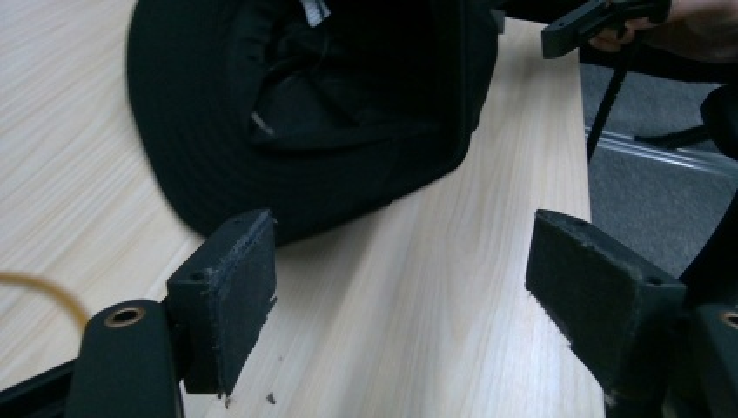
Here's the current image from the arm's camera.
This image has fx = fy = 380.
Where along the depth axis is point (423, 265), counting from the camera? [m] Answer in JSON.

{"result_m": 0.211}

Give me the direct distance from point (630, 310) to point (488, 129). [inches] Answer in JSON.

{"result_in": 9.3}

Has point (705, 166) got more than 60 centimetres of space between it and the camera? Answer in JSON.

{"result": true}

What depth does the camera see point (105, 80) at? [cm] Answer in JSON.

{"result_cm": 30.9}

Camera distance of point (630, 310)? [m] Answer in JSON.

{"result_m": 0.068}

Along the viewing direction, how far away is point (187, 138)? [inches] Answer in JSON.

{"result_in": 10.1}

